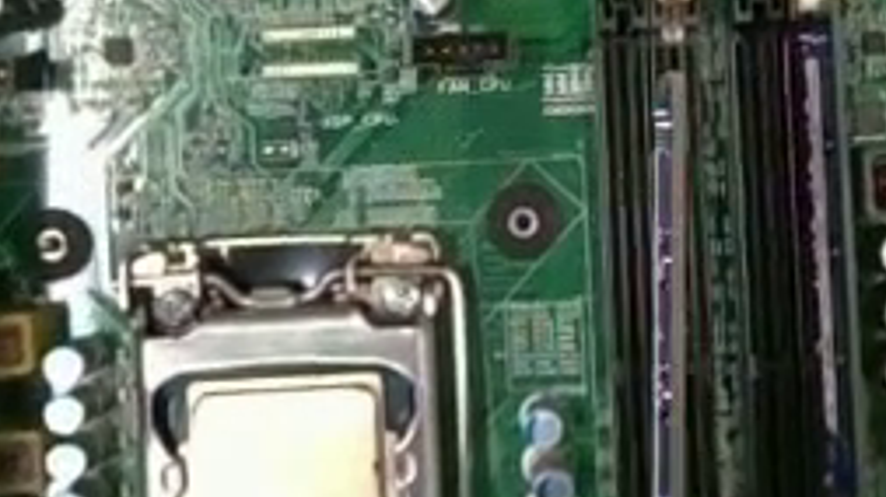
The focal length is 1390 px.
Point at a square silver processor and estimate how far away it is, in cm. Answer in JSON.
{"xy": [288, 456], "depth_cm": 21.3}
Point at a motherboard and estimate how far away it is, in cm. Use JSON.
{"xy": [54, 362], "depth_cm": 21.2}
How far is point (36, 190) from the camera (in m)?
0.221
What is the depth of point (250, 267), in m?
0.218
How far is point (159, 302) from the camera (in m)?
0.217
